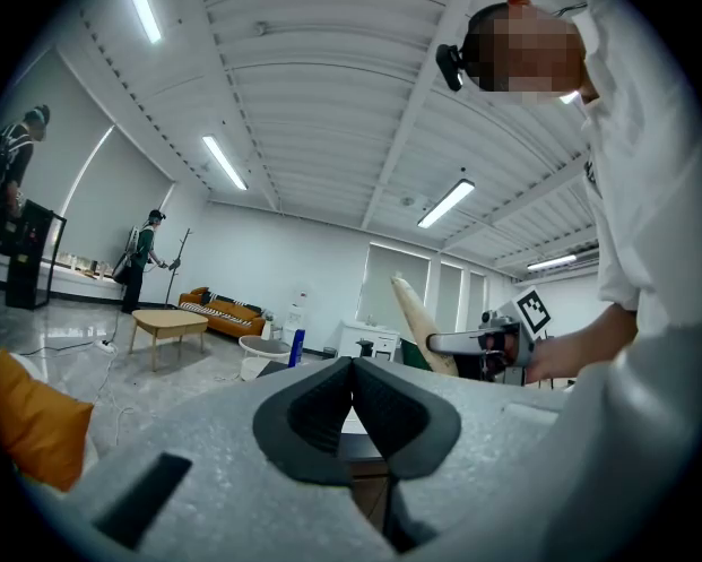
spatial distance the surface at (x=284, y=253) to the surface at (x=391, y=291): 2.48 meters
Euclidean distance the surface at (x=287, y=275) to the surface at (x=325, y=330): 1.39 meters
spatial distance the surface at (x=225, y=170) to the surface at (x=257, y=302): 2.51 meters
